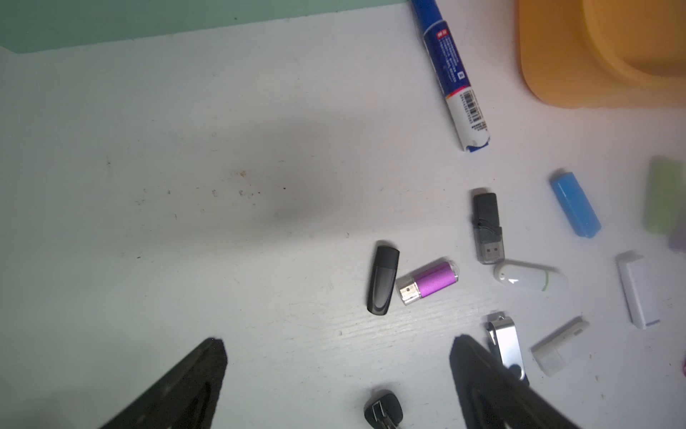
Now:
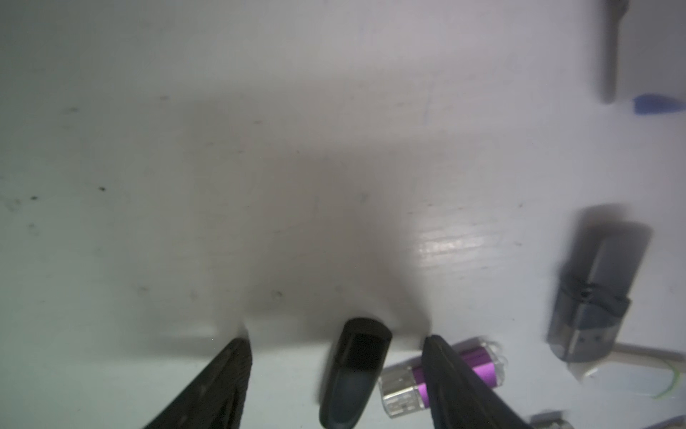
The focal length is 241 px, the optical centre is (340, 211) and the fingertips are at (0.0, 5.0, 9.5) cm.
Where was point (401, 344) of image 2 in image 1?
[404, 260]
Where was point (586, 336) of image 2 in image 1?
[490, 248]
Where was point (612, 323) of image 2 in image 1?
[498, 239]
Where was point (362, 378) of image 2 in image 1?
[388, 272]
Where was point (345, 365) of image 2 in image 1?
[379, 265]
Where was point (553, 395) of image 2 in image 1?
[493, 297]
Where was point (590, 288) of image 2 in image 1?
[480, 220]
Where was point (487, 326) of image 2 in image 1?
[446, 251]
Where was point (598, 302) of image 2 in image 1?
[486, 227]
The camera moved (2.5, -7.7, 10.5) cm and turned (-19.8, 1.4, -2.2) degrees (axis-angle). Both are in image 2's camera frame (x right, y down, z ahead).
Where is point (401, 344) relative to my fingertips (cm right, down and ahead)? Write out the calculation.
Match in image 1: (404, 260)
Lens distortion: small
With the camera's turn undone = (404, 260) rotated by (19.8, -1.4, 2.2) degrees = (397, 178)
Parallax in y = 178 - 344 = -166 px
Pixels from centre = 178 - 211 = -33 px
Depth = (focal length * move down - pixels from centre * move ahead) / parallax = (241 * (-7.7) - (-33) * 10.5) / (-166) = (-1855.7 - (-346.5)) / (-166) = -1509.2 / (-166) = 9.1 cm
Right of the camera ≈ 2.3 cm
Down from the camera ≈ 4.7 cm
Offset = (right, down, depth) - fingertips = (2.3, 4.7, 9.1) - (0.0, 5.0, 9.5) = (2.3, -0.3, -0.4) cm
Between the fingers? maybe
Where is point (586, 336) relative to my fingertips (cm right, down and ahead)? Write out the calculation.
Match in image 1: (490, 248)
Lens distortion: small
With the camera's turn undone = (490, 248) rotated by (19.8, -1.4, 2.2) degrees = (482, 170)
Parallax in y = 170 - 336 = -166 px
Pixels from centre = 170 - 211 = -41 px
Depth = (focal length * move down - pixels from centre * move ahead) / parallax = (241 * (-7.7) - (-41) * 10.5) / (-166) = (-1855.7 - (-430.5)) / (-166) = -1425.2 / (-166) = 8.6 cm
Right of the camera ≈ 8.9 cm
Down from the camera ≈ 4.2 cm
Offset = (right, down, depth) - fingertips = (8.9, 4.2, 8.6) - (0.0, 5.0, 9.5) = (8.9, -0.8, -0.9) cm
Between the fingers? no
